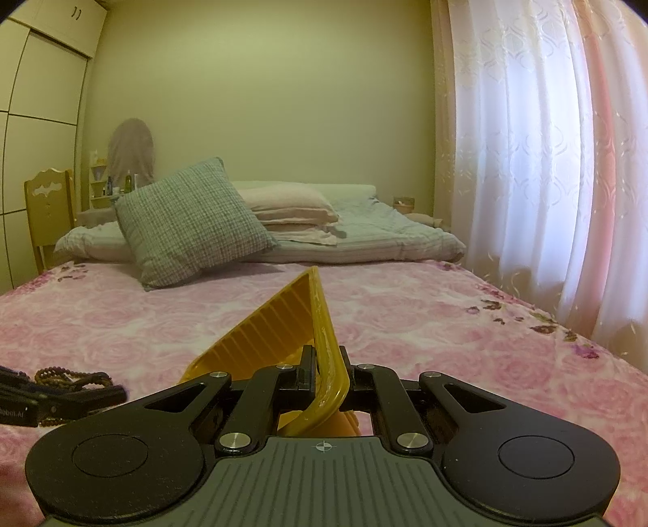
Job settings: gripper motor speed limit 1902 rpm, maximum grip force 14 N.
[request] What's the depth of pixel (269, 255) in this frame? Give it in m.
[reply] 0.928 m, roughly.
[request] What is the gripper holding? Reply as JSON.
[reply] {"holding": "yellow ribbed plastic object"}
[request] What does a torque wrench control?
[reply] How tightly a fastener is turned
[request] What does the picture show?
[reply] A black gripper holds a yellow plastic object over a bed with a pink floral cover, in a bedroom with pale curtains.
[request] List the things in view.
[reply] bed, cushion, pillows, curtains, chair, wardrobe, dark beads, yellow plastic object, gripper
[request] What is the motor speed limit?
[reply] The motor speed limit is 1902 rpm.
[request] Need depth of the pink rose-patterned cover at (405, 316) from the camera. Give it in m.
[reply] 0.598 m or so.
